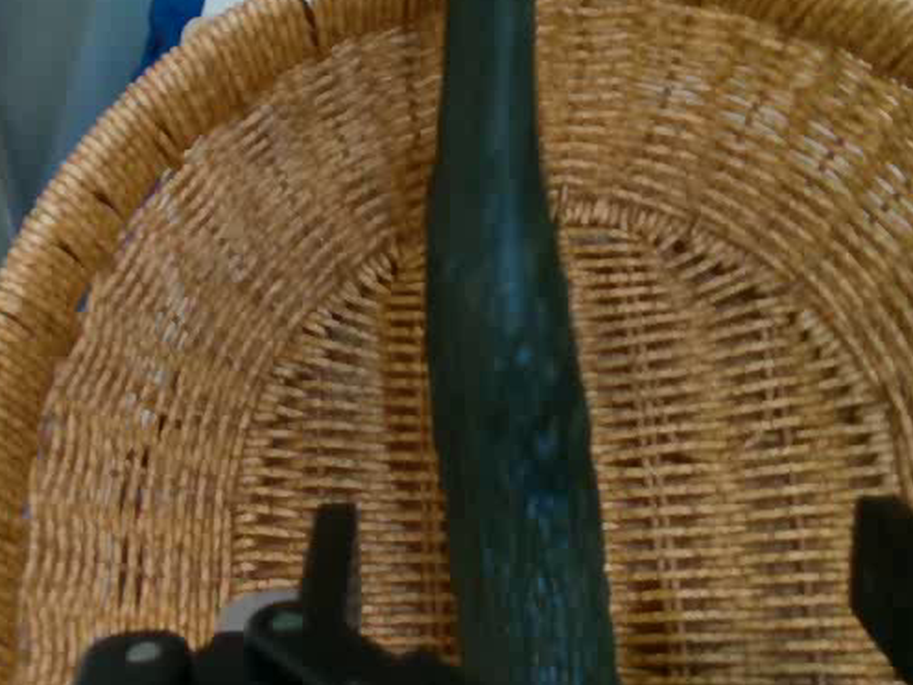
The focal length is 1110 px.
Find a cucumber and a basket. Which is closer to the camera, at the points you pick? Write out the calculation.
Cucumber: at (511, 360), depth ~ 24.3 cm
Basket: at (154, 451), depth ~ 28.6 cm
Compare the depths: 24.3 < 28.6
Closer to the camera: cucumber
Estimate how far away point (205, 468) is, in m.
0.294
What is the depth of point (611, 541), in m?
0.284
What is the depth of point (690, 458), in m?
0.290
